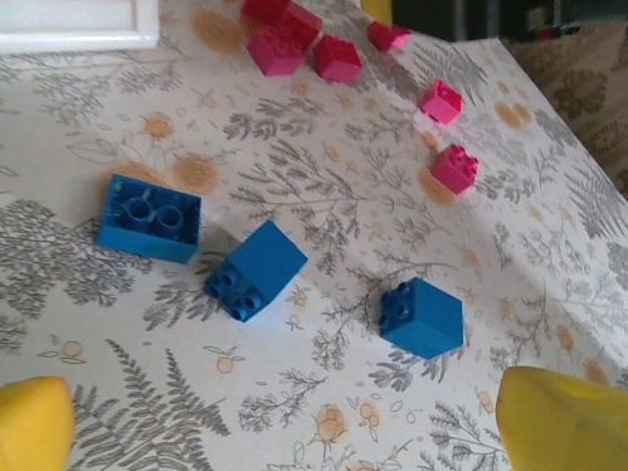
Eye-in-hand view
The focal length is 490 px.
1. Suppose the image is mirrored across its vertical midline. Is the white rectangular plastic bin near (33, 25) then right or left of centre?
right
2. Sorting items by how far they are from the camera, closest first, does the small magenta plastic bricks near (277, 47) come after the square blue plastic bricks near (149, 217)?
yes
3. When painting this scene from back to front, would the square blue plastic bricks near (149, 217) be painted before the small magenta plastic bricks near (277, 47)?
no
